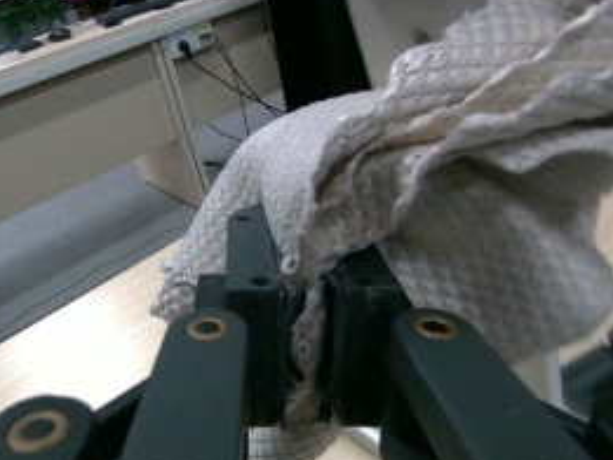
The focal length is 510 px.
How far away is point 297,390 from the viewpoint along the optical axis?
8.9cm

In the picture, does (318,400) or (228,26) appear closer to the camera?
(318,400)

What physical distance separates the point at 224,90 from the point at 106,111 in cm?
44.9

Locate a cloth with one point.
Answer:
[456,200]

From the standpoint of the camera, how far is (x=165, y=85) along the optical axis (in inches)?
66.02

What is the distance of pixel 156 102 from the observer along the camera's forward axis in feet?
5.526

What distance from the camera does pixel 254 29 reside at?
5.946ft

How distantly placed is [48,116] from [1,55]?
284 mm

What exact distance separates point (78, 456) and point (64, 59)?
1607mm

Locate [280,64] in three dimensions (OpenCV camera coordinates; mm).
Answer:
(-86, -537, 1634)

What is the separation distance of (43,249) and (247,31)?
3.894 feet

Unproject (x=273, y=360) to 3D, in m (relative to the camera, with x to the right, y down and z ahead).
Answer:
(-0.005, 0.020, 0.080)

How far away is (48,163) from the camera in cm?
150.4

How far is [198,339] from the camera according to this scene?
68mm

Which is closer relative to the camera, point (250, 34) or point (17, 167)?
point (17, 167)

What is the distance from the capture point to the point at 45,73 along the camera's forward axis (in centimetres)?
138.7

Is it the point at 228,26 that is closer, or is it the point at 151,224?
the point at 228,26

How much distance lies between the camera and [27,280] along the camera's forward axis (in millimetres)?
1804
